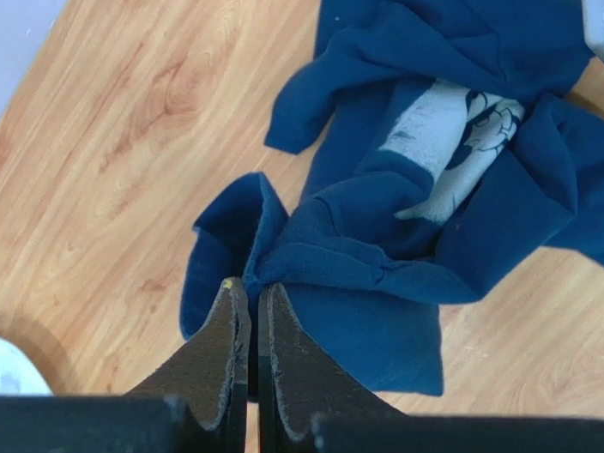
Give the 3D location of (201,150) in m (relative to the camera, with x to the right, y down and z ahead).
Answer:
(-0.089, -0.066, 0.479)

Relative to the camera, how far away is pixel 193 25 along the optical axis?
1.552 ft

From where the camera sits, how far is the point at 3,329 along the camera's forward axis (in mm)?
556

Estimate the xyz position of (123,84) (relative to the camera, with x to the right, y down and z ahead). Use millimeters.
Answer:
(-165, -130, 497)

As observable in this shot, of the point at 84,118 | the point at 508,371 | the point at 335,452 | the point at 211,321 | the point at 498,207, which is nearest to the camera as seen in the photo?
the point at 335,452

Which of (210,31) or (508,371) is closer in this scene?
(508,371)

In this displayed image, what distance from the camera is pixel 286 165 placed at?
1.502 feet

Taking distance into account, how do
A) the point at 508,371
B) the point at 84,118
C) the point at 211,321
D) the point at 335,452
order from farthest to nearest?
1. the point at 84,118
2. the point at 508,371
3. the point at 211,321
4. the point at 335,452

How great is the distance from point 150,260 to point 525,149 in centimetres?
32.2

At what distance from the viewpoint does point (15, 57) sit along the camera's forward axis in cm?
50.5

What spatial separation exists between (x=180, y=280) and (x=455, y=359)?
0.238 m

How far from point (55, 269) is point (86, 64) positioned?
0.659ft

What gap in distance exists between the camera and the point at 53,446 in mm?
30

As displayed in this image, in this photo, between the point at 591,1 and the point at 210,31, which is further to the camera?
the point at 210,31

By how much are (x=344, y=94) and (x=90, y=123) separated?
25.2 cm

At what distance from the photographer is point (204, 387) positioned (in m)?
0.077

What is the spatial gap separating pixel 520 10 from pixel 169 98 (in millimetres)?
285

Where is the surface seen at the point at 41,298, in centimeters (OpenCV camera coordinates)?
(-26.3, 7.3, 54.0)

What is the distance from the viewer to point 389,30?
0.366 meters

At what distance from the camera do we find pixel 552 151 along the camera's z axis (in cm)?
34.8

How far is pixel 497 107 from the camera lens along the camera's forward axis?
0.365 meters

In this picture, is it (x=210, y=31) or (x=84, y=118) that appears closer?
(x=210, y=31)

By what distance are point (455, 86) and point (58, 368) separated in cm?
44.8
